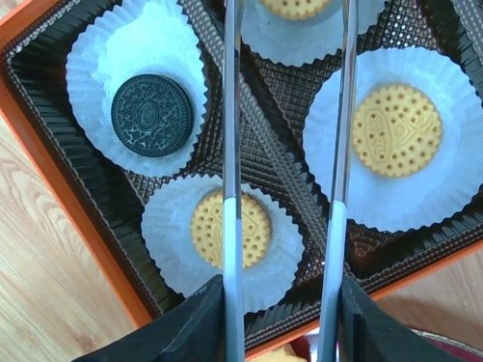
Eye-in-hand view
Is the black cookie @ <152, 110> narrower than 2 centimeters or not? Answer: No.
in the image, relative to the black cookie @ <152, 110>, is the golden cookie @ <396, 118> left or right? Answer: Right.
